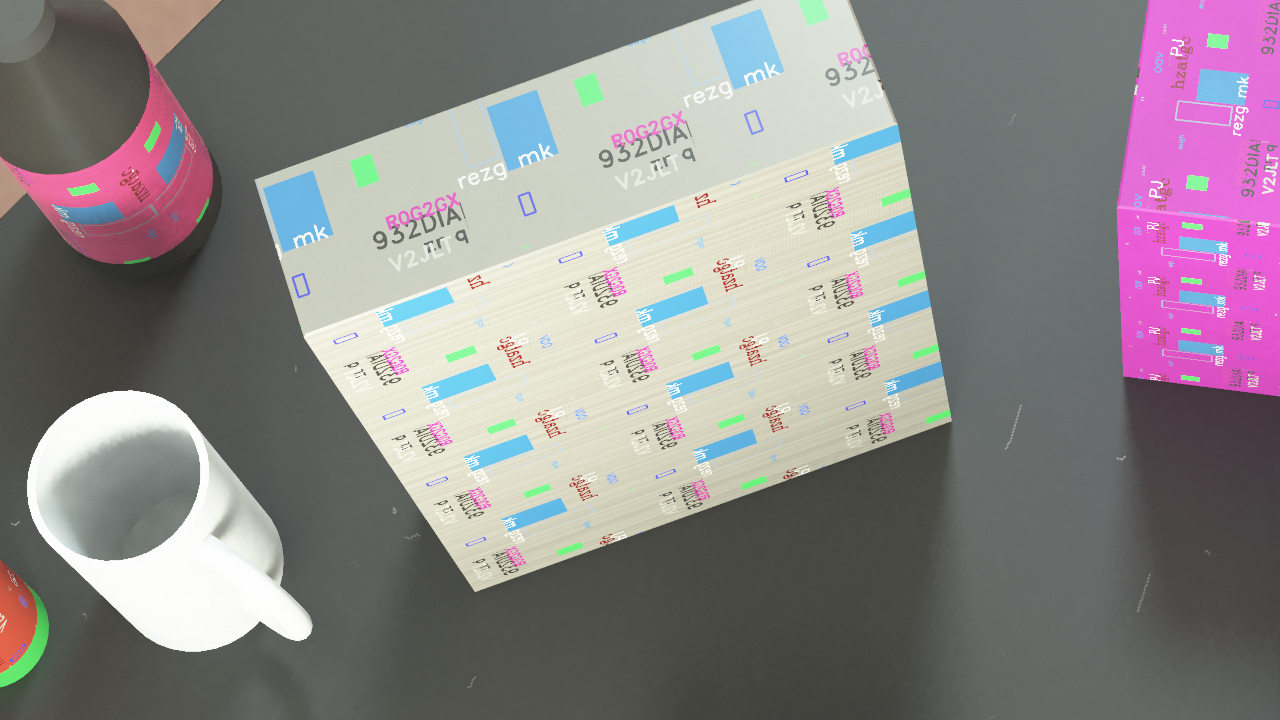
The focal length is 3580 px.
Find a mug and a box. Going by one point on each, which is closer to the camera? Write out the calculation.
Mug: at (136, 501), depth ≈ 133.9 cm
Box: at (623, 285), depth ≈ 110.6 cm
Depths: 110.6 < 133.9
Closer: box
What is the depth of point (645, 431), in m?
1.229
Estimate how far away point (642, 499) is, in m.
1.292
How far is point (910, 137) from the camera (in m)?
1.363
